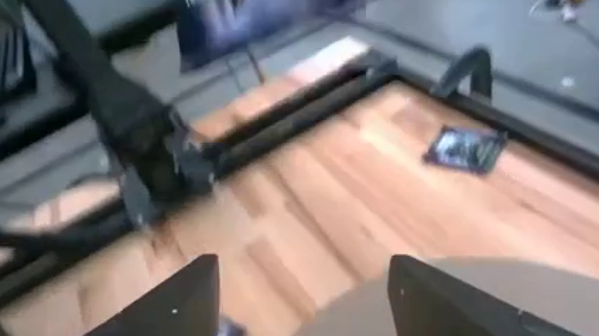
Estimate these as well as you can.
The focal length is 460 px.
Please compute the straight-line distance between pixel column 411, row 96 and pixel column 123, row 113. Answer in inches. 15.2 inches.
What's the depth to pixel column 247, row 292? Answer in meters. 0.471 meters.
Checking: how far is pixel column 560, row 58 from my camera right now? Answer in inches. 81.3 inches.
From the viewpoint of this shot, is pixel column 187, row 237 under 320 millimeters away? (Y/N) N.
